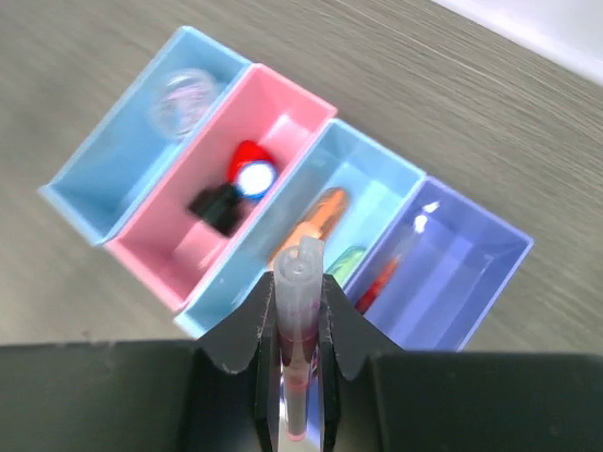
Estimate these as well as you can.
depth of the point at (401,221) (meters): 0.281
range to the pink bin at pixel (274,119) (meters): 0.365
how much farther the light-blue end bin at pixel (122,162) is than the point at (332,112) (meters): 0.072
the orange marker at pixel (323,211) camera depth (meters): 0.329
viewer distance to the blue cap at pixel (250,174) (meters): 0.290
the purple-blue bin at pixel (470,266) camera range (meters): 0.310
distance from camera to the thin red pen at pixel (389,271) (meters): 0.315
